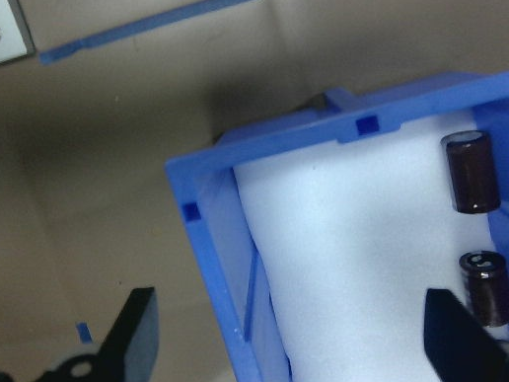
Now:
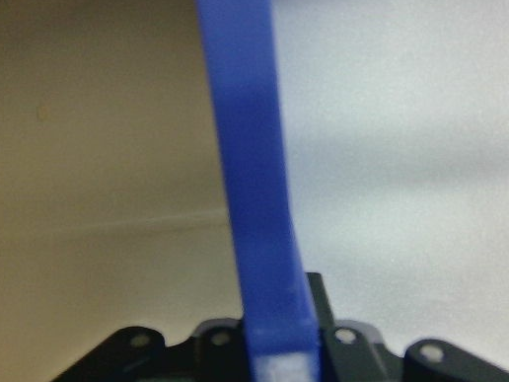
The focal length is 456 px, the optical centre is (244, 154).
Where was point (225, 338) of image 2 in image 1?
on the gripper
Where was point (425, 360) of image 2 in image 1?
on the gripper
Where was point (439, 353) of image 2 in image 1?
on the gripper
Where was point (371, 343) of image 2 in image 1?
on the gripper
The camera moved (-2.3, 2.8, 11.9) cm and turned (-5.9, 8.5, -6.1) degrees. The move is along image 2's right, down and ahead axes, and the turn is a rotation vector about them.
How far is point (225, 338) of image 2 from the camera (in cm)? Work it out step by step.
In image 1: it moves with the camera, so can't triangulate
Estimated depth ≈ 11.5 cm
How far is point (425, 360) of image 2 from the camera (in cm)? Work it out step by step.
In image 1: it moves with the camera, so can't triangulate
Estimated depth ≈ 10.1 cm
